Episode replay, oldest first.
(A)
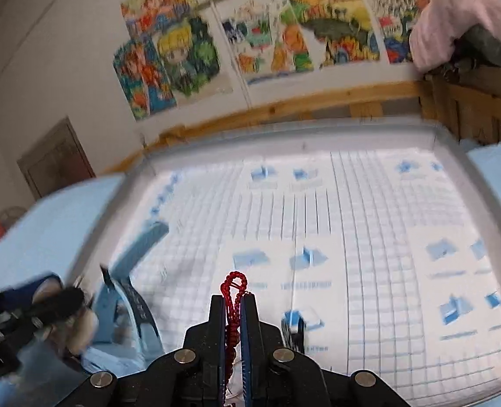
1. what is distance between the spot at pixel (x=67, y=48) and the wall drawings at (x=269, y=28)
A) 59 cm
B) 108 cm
B) 108 cm
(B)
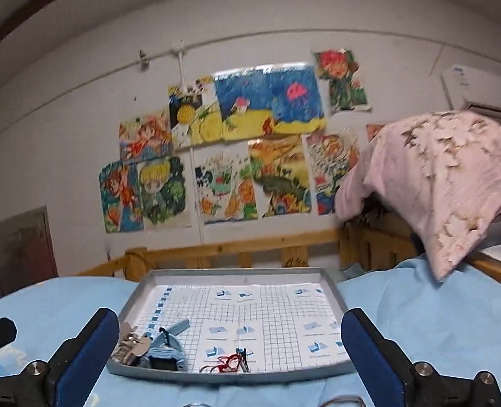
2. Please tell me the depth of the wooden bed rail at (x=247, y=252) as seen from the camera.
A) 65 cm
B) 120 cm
B) 120 cm
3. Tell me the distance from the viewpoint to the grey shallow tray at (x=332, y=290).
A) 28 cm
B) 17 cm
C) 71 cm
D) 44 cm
D) 44 cm
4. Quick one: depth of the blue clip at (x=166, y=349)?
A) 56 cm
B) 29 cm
B) 29 cm
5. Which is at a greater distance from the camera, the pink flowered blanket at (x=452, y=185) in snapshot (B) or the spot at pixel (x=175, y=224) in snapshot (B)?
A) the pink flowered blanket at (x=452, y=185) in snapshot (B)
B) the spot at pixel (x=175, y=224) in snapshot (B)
B) the spot at pixel (x=175, y=224) in snapshot (B)
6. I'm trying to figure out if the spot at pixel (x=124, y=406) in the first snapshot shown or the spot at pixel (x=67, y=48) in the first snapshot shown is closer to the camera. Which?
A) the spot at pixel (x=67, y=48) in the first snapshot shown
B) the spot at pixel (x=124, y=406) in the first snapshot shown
B) the spot at pixel (x=124, y=406) in the first snapshot shown
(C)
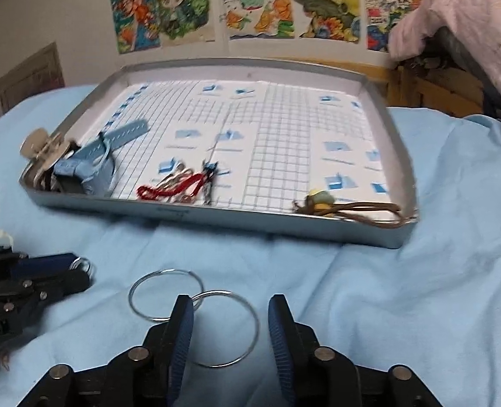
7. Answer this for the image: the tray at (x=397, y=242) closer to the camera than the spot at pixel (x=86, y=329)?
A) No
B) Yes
A) No
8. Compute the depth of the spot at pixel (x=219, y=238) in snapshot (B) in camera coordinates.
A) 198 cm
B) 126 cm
B) 126 cm
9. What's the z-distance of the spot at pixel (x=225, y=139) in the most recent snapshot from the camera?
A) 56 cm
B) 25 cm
B) 25 cm
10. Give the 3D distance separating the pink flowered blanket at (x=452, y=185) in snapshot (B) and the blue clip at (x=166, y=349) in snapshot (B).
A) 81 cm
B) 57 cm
B) 57 cm
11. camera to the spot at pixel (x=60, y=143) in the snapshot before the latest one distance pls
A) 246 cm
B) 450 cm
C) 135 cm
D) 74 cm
C) 135 cm
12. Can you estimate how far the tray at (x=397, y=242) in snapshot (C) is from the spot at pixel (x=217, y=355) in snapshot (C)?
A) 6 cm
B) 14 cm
B) 14 cm
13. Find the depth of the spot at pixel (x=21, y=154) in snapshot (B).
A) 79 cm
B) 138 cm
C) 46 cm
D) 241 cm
B) 138 cm
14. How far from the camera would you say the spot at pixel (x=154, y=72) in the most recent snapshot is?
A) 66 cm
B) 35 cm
B) 35 cm
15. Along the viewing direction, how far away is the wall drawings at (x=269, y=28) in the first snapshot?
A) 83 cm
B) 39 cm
A) 83 cm
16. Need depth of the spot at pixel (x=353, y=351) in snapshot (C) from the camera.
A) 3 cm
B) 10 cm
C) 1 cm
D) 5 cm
B) 10 cm
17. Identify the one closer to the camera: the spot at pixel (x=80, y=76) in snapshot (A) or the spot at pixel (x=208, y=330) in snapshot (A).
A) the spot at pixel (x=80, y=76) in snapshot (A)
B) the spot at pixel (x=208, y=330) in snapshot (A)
B) the spot at pixel (x=208, y=330) in snapshot (A)
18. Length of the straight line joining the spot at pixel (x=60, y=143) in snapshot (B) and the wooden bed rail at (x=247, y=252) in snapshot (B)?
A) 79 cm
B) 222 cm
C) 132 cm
C) 132 cm
